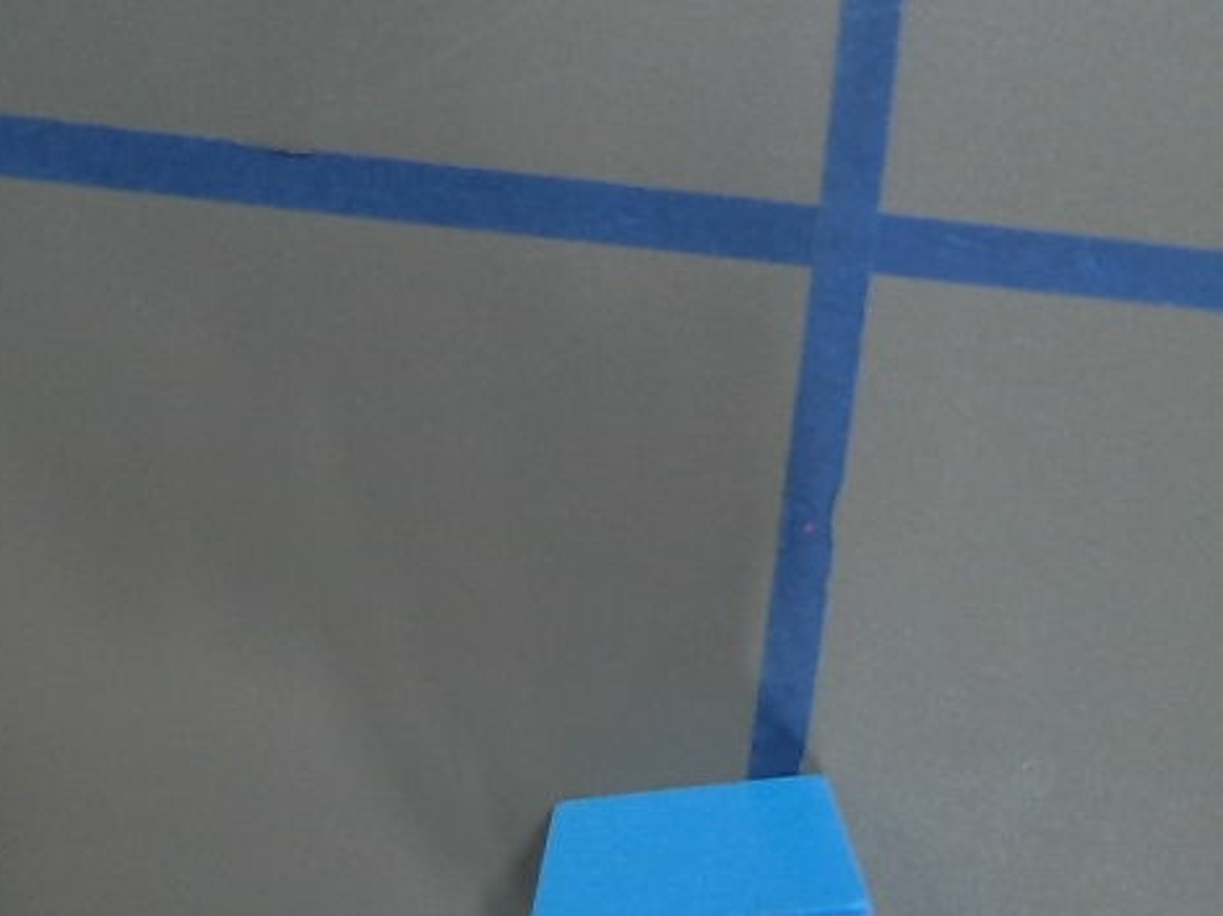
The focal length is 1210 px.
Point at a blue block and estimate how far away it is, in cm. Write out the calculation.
Pixel: (675, 875)
Endpoints: (542, 875), (848, 845)
Apparent span = sqrt((848 - 542)^2 + (875 - 845)^2) = 307 px
Actual span: about 4.7 cm
Depth = focal length * actual span / apparent span = 1210 * 4.7 / 307 = 18.5 cm
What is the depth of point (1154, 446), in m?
0.208
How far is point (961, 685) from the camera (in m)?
0.214
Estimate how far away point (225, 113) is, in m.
0.198
